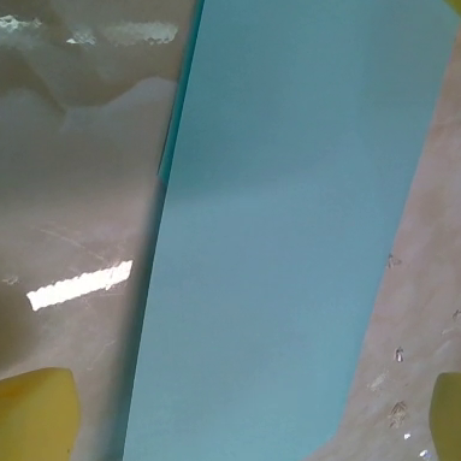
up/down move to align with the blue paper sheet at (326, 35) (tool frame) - Up: 61 mm.
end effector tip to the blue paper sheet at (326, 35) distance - 88 mm.
